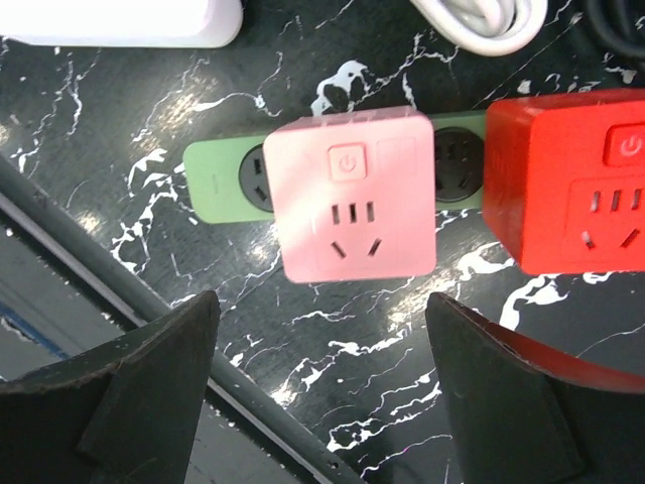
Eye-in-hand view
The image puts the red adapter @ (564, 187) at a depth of 13.2 centimeters.
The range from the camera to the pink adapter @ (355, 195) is 14.2 centimeters.
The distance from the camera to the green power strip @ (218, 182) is 21.1 centimeters.
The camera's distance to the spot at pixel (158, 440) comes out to 9.5 centimeters.
